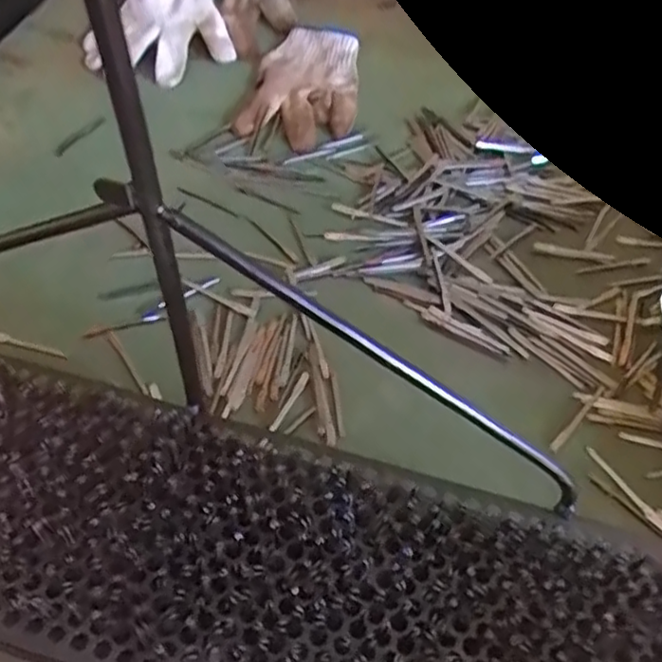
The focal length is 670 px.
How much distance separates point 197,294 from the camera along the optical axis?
53.0 cm

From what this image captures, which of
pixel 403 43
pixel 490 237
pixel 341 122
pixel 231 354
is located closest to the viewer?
pixel 231 354

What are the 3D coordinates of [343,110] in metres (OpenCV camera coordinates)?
(0.013, -0.218, 0.662)

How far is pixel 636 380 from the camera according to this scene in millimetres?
491

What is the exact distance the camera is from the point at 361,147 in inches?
25.41

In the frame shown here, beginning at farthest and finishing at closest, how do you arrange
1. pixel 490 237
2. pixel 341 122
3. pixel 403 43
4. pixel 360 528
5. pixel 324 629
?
1. pixel 403 43
2. pixel 341 122
3. pixel 490 237
4. pixel 360 528
5. pixel 324 629

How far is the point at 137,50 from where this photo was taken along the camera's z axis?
27.64 inches

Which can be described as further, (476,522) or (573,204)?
(573,204)

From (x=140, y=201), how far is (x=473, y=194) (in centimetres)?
40.3

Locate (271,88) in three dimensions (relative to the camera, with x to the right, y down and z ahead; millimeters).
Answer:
(-60, -245, 677)

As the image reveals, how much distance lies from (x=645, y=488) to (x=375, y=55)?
59.1 centimetres

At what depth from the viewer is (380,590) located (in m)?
0.33

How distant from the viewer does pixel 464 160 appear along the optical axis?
0.64 m

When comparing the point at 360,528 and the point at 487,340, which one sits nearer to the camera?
the point at 360,528

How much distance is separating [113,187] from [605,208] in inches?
18.66

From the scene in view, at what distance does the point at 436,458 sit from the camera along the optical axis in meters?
0.45

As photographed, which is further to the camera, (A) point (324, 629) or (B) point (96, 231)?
(B) point (96, 231)

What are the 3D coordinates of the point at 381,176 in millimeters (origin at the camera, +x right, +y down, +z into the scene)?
(47, -142, 617)

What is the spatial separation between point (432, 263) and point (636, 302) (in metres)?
0.16

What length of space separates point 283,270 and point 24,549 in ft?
0.91

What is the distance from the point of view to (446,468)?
0.45 m

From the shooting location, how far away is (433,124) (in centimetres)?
67.1

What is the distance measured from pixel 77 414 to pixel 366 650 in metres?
0.19
